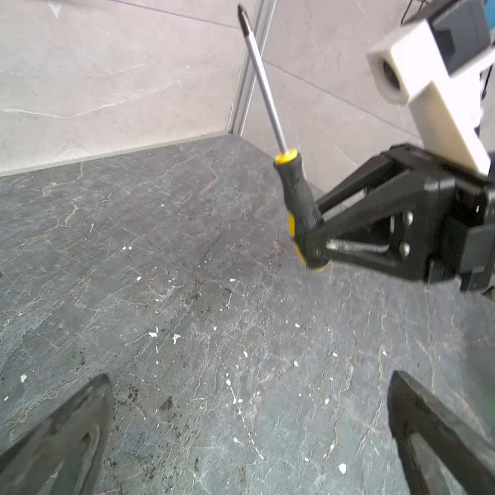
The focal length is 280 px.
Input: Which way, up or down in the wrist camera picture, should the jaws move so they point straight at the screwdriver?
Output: up
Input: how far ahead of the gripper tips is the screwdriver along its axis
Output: 4.5 in
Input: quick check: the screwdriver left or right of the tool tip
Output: right
